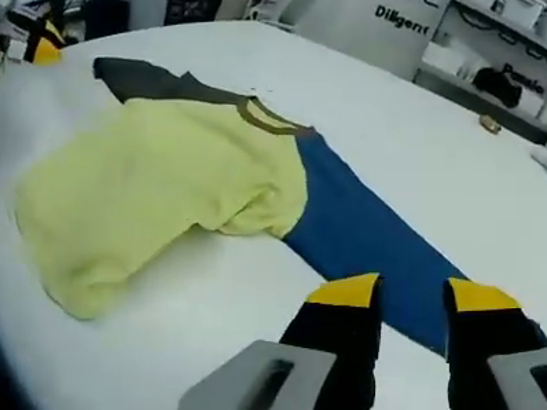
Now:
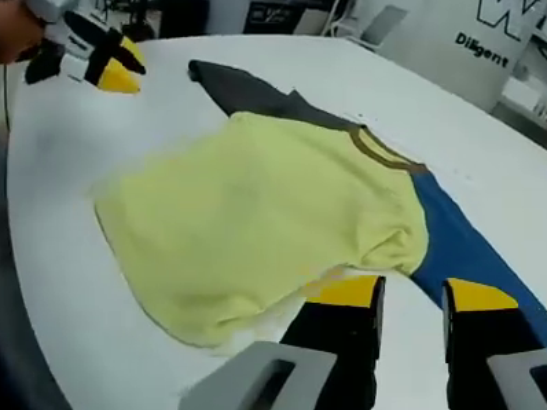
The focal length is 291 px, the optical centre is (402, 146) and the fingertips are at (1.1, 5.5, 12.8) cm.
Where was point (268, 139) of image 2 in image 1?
[155, 120]
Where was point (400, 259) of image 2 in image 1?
[270, 221]
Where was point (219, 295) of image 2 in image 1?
[91, 263]
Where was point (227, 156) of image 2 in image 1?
[115, 140]
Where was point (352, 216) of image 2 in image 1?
[219, 181]
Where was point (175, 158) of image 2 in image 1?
[72, 149]
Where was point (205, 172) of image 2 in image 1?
[92, 155]
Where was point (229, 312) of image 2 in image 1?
[97, 277]
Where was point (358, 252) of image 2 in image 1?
[220, 216]
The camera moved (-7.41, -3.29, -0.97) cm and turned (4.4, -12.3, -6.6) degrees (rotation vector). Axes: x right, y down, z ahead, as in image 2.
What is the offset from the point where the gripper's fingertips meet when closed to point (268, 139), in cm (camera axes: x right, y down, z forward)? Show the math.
Match in image 1: (155, 120)
Lens distortion: too large to triangulate
Depth by eye ≈ 32.4 cm
Right of the camera ≈ -16.2 cm
Down from the camera ≈ -0.9 cm
Offset = (right, down, depth) - fingertips = (-16.2, -0.9, 32.4) - (1.1, 5.5, 12.8) = (-17.3, -6.4, 19.6) cm
Between the fingers? no
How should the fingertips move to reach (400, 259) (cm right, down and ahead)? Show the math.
Match in image 1: (270, 221)
Lens distortion: too large to triangulate
Depth by eye ≈ 27.0 cm
Right of the camera ≈ -0.2 cm
Down from the camera ≈ 11.0 cm
Offset = (right, down, depth) - fingertips = (-0.2, 11.0, 27.0) - (1.1, 5.5, 12.8) = (-1.3, 5.5, 14.2) cm
Between the fingers? no
